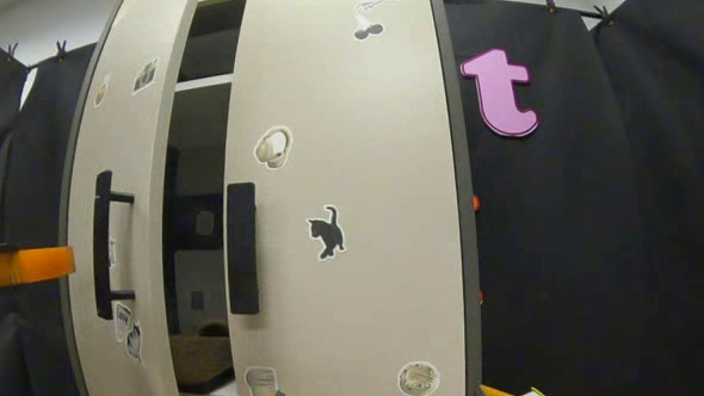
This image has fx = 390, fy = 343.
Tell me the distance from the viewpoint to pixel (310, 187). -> 40.6 cm
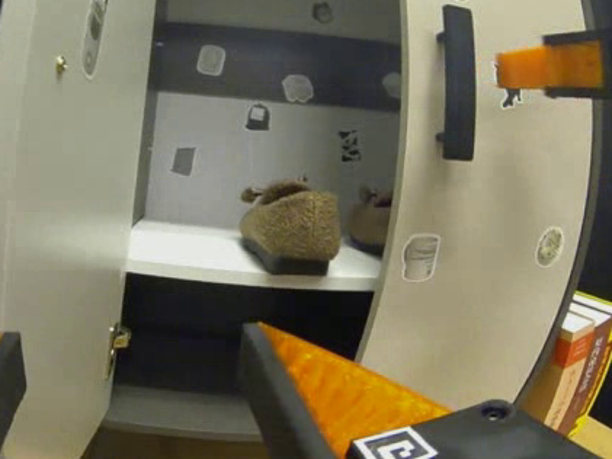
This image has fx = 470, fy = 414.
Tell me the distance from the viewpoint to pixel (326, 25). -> 65.3 cm
